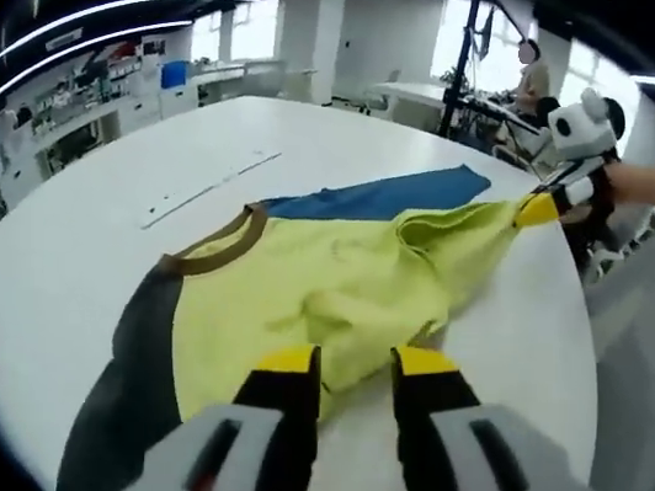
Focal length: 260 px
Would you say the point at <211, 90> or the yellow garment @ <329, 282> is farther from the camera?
The point at <211, 90>.
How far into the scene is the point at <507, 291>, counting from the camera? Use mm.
242 millimetres.
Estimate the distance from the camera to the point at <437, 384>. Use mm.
79 millimetres.
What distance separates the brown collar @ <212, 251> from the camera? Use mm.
251 millimetres.
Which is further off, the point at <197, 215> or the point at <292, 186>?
The point at <292, 186>.
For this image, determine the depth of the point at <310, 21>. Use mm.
3017 millimetres.
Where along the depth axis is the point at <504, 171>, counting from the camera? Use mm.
546 millimetres.
